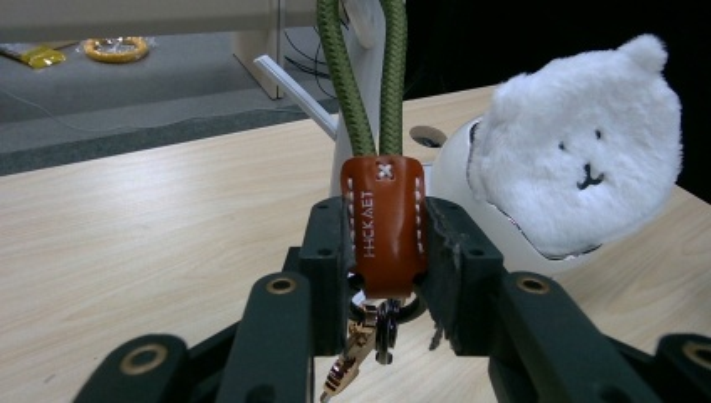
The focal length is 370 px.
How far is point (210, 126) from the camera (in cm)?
154.4
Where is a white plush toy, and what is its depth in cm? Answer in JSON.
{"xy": [570, 146], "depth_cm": 23.5}
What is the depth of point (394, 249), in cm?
8.9
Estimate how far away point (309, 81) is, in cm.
195.6
